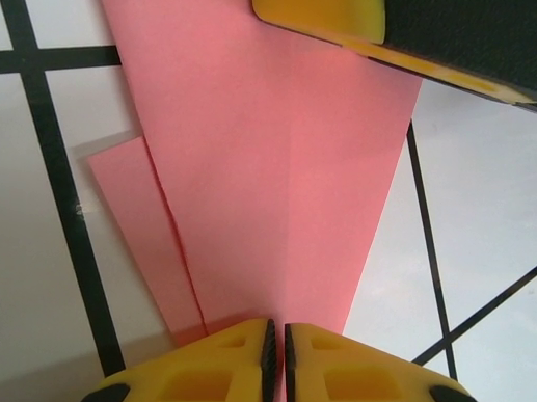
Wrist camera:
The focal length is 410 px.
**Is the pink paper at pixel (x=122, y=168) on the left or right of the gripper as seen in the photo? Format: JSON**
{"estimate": "left"}

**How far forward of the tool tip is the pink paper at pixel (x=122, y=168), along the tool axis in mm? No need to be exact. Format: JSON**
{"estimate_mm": 5}

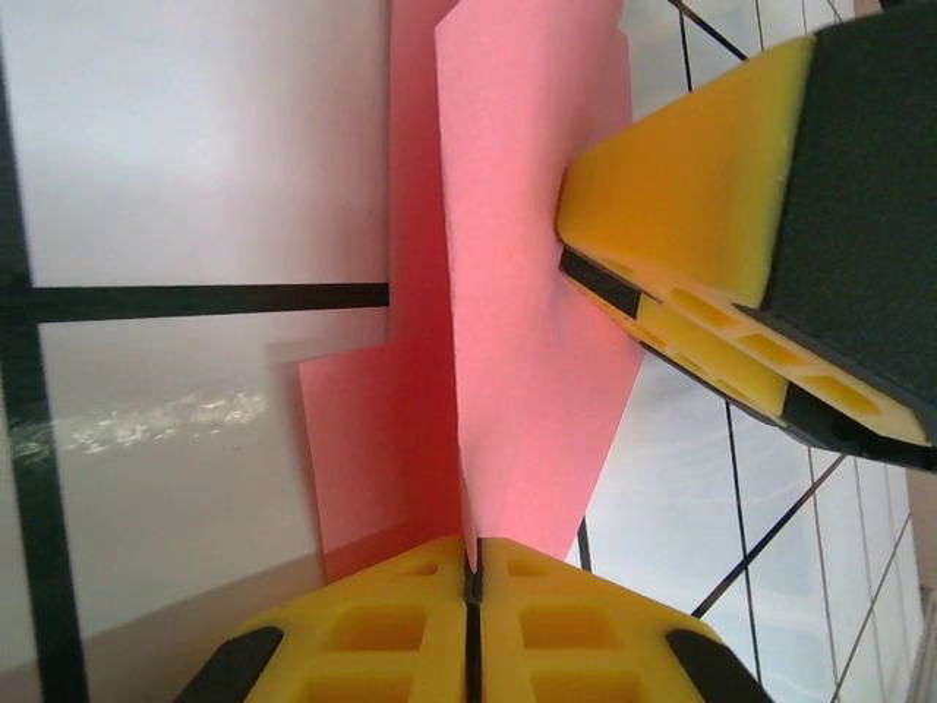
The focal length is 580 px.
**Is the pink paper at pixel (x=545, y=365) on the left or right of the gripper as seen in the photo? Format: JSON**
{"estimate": "right"}

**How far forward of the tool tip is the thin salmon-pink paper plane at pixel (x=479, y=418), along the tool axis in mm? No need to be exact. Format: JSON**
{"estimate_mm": 17}

